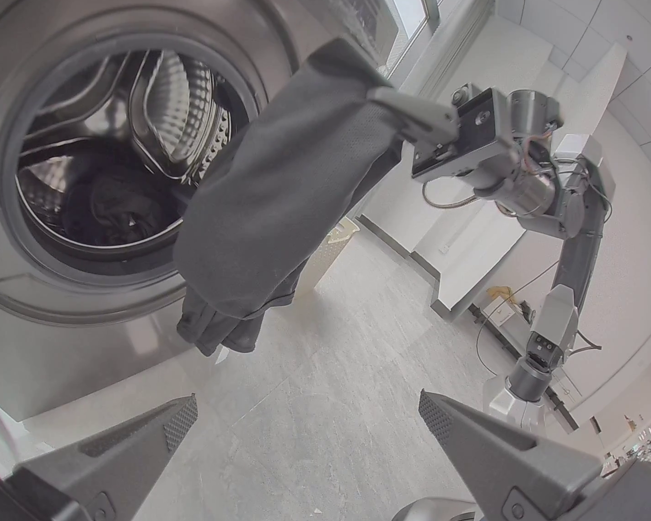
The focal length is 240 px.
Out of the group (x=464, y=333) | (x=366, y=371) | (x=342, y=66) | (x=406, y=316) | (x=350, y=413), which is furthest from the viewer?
(x=464, y=333)

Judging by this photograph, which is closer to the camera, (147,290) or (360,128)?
(360,128)

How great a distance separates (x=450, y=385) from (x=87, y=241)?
151.2 centimetres

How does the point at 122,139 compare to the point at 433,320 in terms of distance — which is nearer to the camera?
the point at 122,139

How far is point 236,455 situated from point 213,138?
733 millimetres

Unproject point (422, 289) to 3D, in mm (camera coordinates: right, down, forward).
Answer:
(873, 252, 2070)

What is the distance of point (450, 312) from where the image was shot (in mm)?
1817

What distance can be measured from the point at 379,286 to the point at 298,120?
4.883ft

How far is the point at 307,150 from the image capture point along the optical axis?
14.8 centimetres

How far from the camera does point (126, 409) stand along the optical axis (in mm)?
332

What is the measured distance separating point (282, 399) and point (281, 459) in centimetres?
16.3

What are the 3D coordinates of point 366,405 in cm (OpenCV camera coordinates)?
(14.5, 48.3, 71.2)

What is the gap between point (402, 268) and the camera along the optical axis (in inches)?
87.74

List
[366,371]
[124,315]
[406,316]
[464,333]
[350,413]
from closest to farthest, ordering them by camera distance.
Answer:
[124,315] < [350,413] < [366,371] < [406,316] < [464,333]

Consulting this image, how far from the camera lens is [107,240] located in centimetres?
29.0

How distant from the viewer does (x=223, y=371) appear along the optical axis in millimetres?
548

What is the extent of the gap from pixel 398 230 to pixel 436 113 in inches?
97.89

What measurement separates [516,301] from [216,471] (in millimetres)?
2935

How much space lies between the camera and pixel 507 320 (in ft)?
7.154

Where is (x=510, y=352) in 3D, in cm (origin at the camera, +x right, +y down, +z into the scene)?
(217.7, 101.8, 225.7)

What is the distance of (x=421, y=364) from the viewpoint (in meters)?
1.105

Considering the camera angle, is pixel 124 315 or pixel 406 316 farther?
pixel 406 316

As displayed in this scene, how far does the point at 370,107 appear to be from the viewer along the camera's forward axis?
0.481 ft
